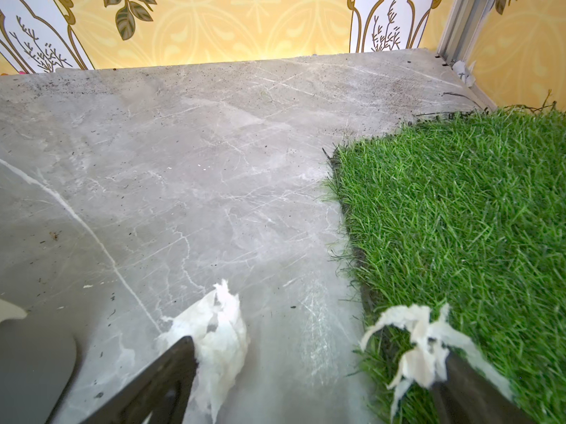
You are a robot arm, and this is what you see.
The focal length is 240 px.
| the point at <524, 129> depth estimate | 20.0 cm |
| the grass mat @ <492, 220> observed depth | 15.0 cm |
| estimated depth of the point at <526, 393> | 9.8 cm |
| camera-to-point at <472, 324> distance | 11.6 cm |
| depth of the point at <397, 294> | 13.3 cm |
